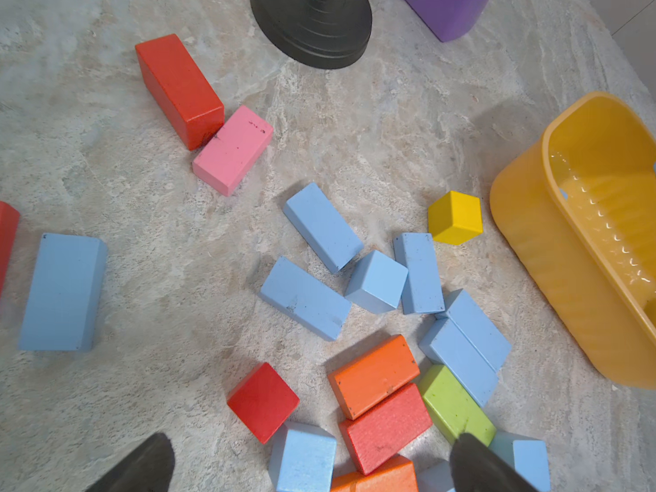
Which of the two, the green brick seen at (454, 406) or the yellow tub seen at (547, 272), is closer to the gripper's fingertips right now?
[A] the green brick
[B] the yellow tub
A
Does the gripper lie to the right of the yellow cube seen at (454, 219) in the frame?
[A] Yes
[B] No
B
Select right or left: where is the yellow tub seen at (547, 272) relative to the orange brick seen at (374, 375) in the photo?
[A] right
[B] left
A
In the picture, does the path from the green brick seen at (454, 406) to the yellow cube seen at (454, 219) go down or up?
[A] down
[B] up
B
